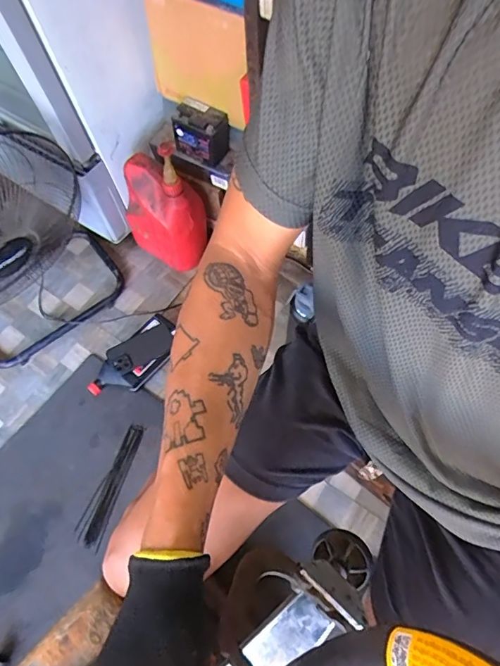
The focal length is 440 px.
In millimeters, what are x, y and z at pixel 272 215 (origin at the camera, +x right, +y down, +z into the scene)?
(17, -88, 328)

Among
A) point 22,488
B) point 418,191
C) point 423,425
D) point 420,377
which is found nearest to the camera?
point 418,191

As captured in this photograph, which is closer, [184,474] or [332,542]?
[184,474]

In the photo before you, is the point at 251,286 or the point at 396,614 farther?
the point at 396,614

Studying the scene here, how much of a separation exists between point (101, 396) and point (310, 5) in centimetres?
103.0

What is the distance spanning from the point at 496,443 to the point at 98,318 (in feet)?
3.49

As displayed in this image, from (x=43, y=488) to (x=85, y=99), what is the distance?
2.853 feet

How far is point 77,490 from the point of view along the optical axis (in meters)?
1.02

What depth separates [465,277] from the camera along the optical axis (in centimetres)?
26.4

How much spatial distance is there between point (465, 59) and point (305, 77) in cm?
9.4

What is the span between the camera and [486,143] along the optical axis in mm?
217

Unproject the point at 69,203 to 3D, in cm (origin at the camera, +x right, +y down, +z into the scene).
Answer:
(-45.8, -32.8, 111.2)

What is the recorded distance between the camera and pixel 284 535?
922mm

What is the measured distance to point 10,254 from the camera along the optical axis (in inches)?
35.48

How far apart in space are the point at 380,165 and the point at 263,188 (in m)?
0.09

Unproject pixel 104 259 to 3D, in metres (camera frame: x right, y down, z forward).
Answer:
(-0.418, -0.211, 1.259)

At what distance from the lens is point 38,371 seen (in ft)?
3.82

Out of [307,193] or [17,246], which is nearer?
[307,193]

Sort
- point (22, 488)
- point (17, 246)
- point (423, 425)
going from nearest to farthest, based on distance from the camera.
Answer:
point (423, 425) < point (17, 246) < point (22, 488)

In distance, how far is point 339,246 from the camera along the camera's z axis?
1.089 feet

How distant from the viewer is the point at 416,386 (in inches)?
14.86

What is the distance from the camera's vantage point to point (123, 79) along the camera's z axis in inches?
39.20

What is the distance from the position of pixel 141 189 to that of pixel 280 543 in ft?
2.76
